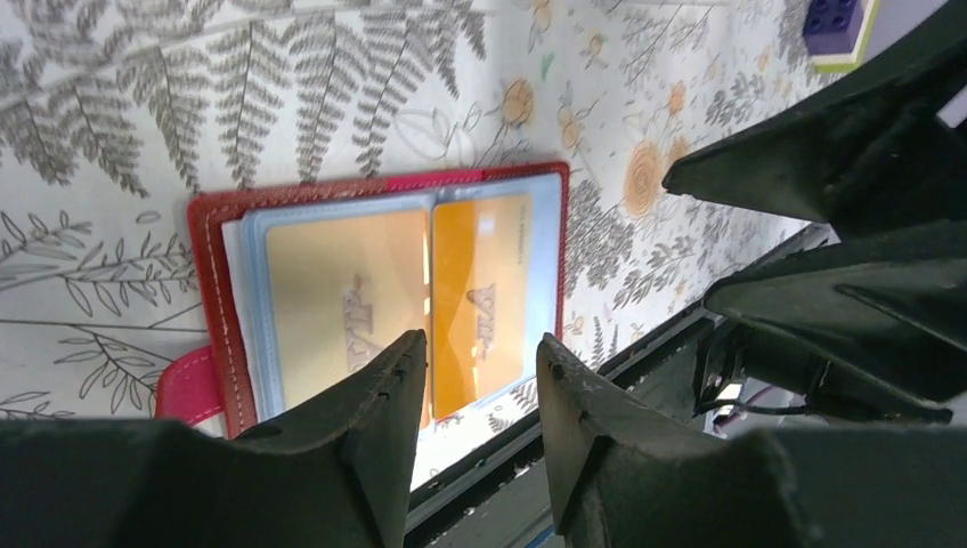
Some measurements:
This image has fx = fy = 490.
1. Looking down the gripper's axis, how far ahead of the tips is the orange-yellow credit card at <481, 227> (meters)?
approximately 0.055 meters
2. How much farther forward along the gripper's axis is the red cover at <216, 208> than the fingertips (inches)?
approximately 0.6 inches
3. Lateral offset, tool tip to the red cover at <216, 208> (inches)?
2.7 inches left
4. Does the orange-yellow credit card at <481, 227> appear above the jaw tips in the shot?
yes
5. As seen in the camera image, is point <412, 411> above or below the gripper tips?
below
